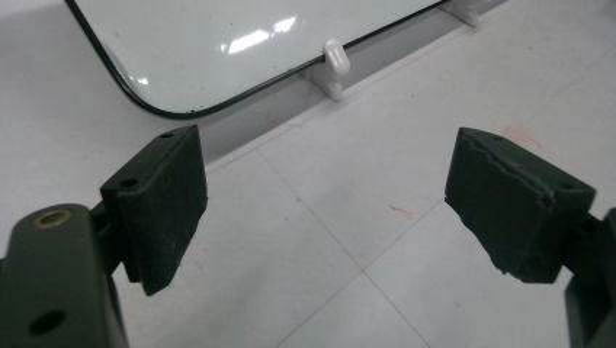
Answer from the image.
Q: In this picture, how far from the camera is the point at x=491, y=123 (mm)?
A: 220 mm
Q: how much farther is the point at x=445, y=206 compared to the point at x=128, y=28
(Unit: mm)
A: 37 mm
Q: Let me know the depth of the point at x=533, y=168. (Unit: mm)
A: 75 mm
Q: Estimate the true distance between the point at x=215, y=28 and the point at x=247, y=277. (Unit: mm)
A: 128 mm
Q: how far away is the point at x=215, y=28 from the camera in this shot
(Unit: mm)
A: 163 mm
